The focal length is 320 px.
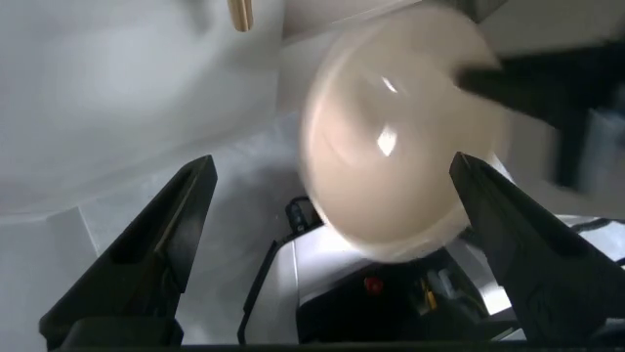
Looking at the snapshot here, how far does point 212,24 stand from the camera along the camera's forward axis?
0.665 ft

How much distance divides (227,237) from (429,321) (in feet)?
1.399

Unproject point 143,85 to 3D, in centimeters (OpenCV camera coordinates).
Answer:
(-12.7, -7.2, 24.1)

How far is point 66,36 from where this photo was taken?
159mm

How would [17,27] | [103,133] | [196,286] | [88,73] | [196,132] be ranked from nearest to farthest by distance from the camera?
[17,27] < [88,73] < [103,133] < [196,132] < [196,286]

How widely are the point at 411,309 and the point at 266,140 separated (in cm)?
43.1

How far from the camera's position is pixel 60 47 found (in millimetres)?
165

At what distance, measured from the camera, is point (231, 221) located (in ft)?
2.250

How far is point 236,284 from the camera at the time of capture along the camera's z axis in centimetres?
69.6

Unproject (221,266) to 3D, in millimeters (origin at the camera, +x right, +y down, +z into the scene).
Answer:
(-190, 185, 687)

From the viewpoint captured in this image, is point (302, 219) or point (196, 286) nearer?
point (302, 219)

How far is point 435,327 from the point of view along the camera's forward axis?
0.450m

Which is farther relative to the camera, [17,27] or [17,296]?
[17,296]

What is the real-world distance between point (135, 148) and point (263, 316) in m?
0.300

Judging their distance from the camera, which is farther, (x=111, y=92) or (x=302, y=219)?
(x=302, y=219)

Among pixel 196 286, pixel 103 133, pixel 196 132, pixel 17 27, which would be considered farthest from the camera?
pixel 196 286

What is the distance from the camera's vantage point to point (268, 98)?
0.418 metres

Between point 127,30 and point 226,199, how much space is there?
1.732 feet

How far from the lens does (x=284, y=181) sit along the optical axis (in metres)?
0.703

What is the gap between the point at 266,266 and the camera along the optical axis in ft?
1.606

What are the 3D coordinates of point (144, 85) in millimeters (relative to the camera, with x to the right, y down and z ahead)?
(-127, -72, 243)

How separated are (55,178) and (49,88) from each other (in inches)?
8.89
